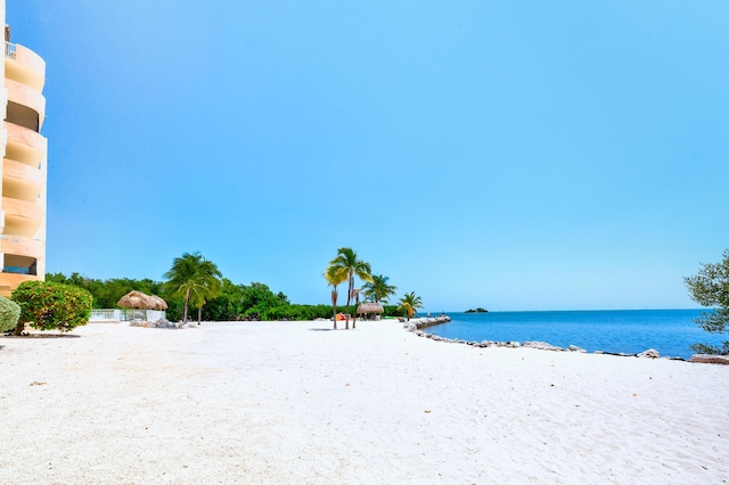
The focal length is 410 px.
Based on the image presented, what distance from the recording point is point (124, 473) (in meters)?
4.07

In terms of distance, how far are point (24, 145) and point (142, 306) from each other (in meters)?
16.7

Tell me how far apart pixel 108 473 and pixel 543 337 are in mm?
44011

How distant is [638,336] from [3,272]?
56.3 m

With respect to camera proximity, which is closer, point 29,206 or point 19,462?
point 19,462

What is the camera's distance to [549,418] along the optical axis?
645 cm

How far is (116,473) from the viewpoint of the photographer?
13.3 ft

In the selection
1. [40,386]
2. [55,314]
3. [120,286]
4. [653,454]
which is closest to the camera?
[653,454]

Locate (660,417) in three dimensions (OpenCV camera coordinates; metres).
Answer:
(4.78, 2.83, 6.62)

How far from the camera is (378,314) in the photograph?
57531mm

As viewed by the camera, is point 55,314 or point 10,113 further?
point 10,113

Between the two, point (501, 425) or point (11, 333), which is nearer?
point (501, 425)

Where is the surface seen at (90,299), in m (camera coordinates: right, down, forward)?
(-13.42, 2.82, 20.05)

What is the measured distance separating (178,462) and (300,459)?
1.29 metres

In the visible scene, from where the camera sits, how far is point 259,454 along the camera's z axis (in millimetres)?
4645

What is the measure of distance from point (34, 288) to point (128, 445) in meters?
17.7

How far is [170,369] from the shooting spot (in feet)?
34.7

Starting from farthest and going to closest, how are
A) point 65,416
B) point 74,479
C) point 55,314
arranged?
1. point 55,314
2. point 65,416
3. point 74,479

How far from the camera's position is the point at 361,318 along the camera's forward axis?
5838cm

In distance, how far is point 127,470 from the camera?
4.13m

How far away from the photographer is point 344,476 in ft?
13.6

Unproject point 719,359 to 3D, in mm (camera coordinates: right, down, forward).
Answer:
(10848, 3570, 12516)

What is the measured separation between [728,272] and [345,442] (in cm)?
2041
